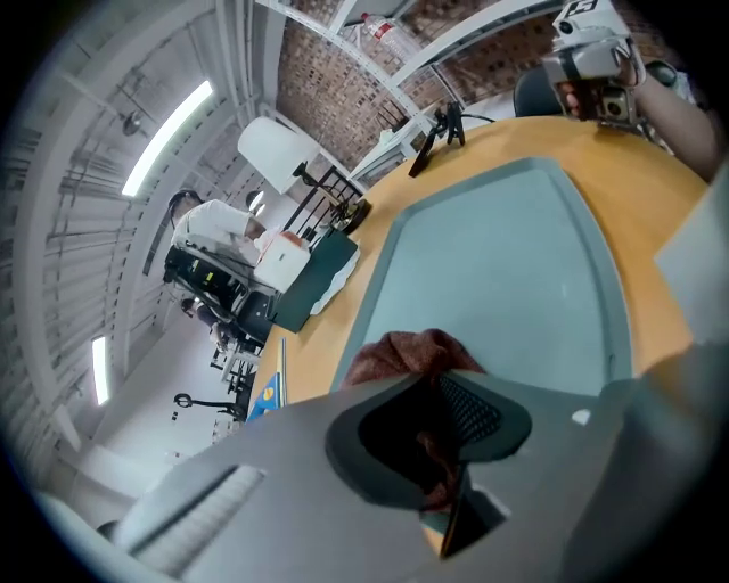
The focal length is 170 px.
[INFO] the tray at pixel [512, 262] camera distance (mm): 122
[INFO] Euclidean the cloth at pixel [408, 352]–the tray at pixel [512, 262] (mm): 117
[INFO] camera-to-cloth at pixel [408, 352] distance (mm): 113
